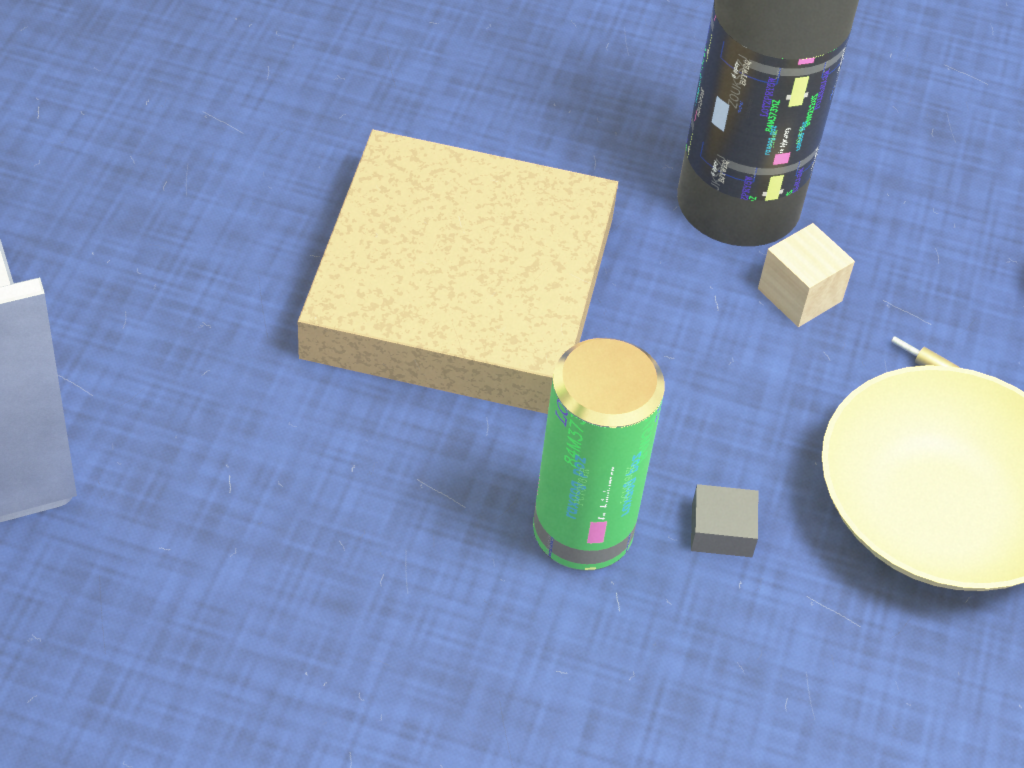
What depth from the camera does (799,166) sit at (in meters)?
1.107

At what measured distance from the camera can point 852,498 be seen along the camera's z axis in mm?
1029

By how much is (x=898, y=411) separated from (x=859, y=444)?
0.104ft

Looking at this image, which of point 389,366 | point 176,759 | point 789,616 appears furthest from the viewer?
point 389,366

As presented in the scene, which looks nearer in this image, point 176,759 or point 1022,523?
point 176,759

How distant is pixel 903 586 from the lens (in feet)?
3.321

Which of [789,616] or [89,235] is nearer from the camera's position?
[789,616]

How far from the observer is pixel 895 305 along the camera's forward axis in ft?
3.709

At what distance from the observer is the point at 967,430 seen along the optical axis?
3.486 ft

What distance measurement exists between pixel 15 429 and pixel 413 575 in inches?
8.48

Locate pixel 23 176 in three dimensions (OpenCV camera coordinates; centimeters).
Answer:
(-28.9, -12.3, 114.6)

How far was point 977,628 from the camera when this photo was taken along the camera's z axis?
100.0cm

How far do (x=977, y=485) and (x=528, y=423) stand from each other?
24.6 centimetres

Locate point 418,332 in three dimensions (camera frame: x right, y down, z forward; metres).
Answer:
(-0.051, -0.028, 1.050)

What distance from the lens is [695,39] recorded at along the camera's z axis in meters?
1.258

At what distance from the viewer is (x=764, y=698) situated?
966mm

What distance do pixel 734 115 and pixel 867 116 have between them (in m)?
0.183
